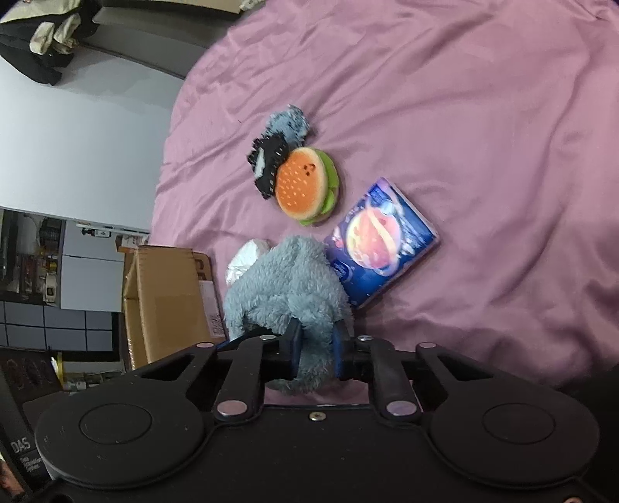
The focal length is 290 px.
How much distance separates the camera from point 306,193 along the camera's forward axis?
0.20 meters

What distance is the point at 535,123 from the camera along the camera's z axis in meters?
0.12

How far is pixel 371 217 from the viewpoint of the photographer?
17.1 centimetres

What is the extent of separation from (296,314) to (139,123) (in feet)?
5.34

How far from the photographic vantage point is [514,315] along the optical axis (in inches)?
4.77

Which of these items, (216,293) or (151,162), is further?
(151,162)

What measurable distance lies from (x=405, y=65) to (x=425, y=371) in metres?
0.21

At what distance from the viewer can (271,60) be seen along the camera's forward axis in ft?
1.03

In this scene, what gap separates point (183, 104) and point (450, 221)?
0.62 meters

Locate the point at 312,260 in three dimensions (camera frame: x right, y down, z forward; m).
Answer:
(-0.003, 0.003, 0.145)

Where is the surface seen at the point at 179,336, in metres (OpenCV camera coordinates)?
(-0.145, 0.085, 0.271)

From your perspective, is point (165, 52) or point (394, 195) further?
point (165, 52)

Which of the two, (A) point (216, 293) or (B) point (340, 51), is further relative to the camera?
(A) point (216, 293)

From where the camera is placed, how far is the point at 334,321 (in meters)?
0.13

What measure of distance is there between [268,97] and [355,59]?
0.13m

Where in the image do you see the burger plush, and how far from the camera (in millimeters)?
[306, 186], 198 millimeters

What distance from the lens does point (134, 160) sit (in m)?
1.25

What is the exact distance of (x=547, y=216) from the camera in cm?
11.7

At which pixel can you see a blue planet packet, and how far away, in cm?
[383,240], 16.6 cm
